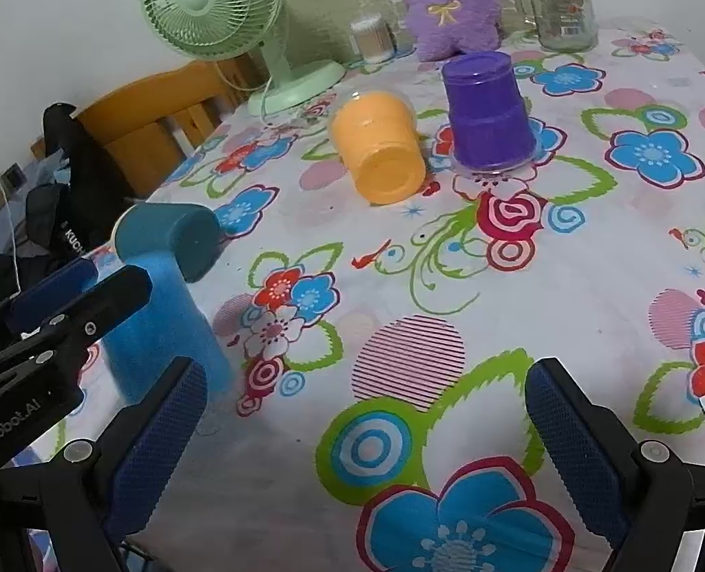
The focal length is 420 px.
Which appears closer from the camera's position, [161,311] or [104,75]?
[161,311]

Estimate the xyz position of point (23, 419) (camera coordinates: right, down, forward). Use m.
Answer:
(-0.098, 0.043, 0.094)

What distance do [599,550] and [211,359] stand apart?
0.195 metres

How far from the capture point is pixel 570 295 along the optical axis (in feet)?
0.664

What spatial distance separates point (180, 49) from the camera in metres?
0.524

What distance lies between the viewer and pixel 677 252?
0.615ft

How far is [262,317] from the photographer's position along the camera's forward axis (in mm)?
278

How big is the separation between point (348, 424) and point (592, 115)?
0.319 meters

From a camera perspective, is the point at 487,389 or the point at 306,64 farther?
the point at 306,64

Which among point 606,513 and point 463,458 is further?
point 463,458

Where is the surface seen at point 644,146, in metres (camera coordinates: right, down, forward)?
(0.224, -0.101, 0.255)

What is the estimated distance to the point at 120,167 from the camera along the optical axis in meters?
1.014

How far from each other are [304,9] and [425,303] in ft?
2.063

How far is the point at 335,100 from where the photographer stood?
21.13 inches

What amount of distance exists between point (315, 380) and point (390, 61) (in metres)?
0.548

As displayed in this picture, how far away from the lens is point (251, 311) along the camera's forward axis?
287mm

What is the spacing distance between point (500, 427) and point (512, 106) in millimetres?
216

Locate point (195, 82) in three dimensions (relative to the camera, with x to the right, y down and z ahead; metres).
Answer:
(-0.323, -0.407, 0.749)

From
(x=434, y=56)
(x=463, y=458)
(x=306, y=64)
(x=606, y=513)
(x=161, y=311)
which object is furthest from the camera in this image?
(x=306, y=64)

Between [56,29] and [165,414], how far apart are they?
3.908 feet

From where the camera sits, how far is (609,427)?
0.255 feet

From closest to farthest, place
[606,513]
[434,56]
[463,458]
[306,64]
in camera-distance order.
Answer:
[606,513] < [463,458] < [434,56] < [306,64]

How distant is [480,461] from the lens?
16.4 centimetres
